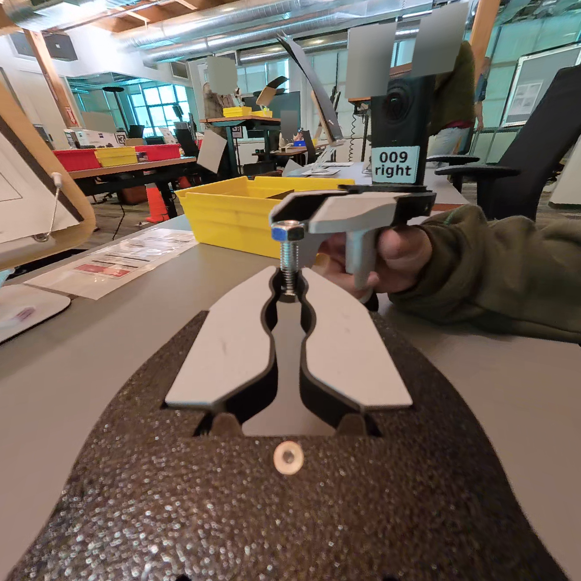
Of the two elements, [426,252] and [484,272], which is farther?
[484,272]

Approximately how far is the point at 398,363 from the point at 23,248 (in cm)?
34.5

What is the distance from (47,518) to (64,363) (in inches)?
5.66

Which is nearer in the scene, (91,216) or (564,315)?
(564,315)

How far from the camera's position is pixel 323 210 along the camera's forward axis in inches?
4.83

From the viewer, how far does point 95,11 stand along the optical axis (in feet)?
11.86

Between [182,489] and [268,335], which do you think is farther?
[268,335]

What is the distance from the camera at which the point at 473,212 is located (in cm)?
24.7

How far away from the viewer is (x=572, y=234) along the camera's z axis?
238 millimetres

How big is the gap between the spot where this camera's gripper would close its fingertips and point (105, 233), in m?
3.66

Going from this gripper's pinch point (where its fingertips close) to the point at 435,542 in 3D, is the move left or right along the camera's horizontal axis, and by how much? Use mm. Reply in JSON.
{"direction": "right", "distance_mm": 24}

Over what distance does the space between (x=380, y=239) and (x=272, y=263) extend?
0.26 metres

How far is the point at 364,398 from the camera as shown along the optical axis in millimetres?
64

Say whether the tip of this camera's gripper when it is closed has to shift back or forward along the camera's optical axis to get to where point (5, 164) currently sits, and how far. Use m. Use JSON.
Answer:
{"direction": "forward", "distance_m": 0.107}

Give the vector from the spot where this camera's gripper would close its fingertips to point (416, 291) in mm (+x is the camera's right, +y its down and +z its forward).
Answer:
(125, 11, 97)

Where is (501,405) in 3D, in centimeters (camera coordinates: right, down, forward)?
(15.9, 8.7, 18.4)

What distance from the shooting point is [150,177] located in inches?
71.72

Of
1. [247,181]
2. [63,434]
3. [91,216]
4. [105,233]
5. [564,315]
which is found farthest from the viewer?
[105,233]

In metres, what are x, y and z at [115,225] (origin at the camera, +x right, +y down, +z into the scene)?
(-2.298, -0.852, 3.200)

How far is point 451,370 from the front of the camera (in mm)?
213

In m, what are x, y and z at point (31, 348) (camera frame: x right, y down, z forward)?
(-0.279, 0.062, 0.262)

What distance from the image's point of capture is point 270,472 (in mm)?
47

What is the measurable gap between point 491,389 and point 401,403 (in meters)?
0.19

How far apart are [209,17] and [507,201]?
6.56m

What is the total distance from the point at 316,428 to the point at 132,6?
671.0 centimetres

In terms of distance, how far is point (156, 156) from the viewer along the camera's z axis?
6.367 ft

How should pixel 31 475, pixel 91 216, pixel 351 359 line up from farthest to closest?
pixel 91 216 > pixel 31 475 > pixel 351 359
